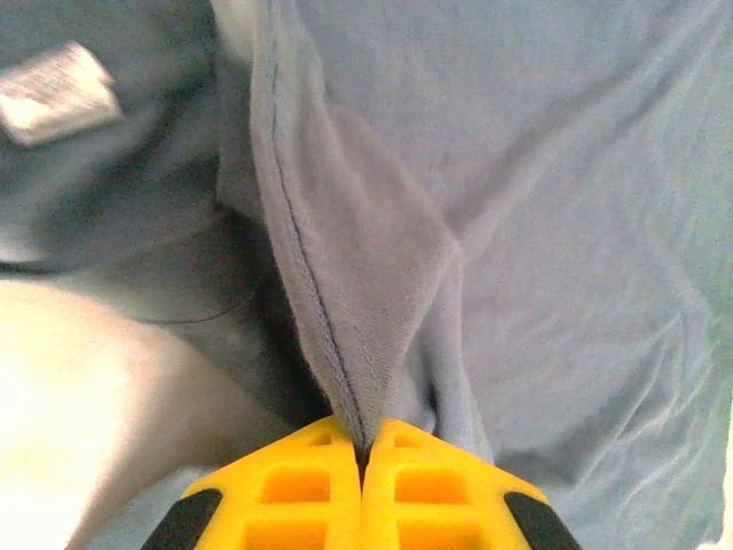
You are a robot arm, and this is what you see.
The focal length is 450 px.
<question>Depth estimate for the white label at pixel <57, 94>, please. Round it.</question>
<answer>5 inches.</answer>
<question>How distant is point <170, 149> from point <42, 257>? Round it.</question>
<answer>2 inches.</answer>
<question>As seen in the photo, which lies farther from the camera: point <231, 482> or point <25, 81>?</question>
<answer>Point <25, 81>.</answer>
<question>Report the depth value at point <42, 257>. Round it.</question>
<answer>5 inches.</answer>
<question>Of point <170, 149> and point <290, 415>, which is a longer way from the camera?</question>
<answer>Point <290, 415>.</answer>
